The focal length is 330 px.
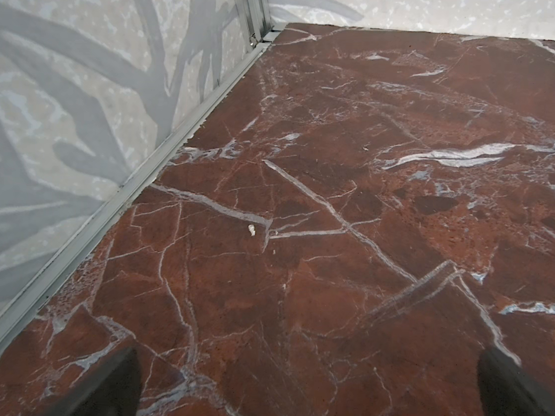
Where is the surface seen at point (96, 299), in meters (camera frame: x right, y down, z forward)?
(-0.107, 0.050, 0.218)

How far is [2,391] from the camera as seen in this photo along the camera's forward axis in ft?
0.639

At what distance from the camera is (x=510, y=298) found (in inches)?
6.66

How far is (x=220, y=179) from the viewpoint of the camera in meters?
0.263

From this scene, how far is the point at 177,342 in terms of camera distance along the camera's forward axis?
0.628 ft

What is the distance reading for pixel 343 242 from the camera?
208 mm

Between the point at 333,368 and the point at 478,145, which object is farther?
the point at 478,145

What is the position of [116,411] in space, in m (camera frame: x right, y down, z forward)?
(-0.039, 0.047, 0.093)

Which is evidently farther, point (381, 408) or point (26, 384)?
point (26, 384)

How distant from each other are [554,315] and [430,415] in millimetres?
81

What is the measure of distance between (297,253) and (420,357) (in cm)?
8.5

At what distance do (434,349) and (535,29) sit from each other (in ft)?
1.204

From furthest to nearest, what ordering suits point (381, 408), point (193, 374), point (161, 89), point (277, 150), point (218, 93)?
point (161, 89), point (218, 93), point (277, 150), point (193, 374), point (381, 408)

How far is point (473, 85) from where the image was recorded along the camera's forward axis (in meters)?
0.280

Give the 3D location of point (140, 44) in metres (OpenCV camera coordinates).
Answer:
(-0.133, -0.152, 0.335)

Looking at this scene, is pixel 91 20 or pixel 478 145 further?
pixel 91 20

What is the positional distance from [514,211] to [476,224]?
0.027 metres

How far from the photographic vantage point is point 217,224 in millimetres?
236

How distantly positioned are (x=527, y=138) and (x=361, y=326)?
18.9 centimetres

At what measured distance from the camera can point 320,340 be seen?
177mm

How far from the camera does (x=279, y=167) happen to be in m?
0.259

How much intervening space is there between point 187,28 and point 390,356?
372 millimetres

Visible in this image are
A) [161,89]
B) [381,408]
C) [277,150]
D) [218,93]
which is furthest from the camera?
[161,89]
